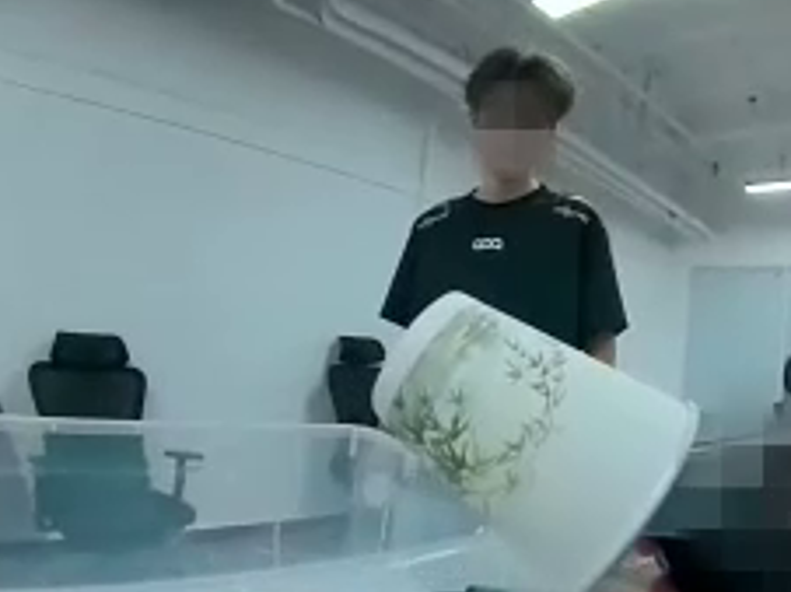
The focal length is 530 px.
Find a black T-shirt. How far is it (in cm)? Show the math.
Position in the image: (530, 257)
Edges: (408, 247), (613, 275)
Size in pixels = √((613 - 408)² + (275 - 247)²) = 207 px
Physical size ≈ 45.9 cm
Distance = focal length × physical size / size in pixels = 530 × 45.9 / 207 = 117.5 cm
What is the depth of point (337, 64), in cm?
298.2
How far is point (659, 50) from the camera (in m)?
3.805
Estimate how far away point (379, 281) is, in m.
3.243
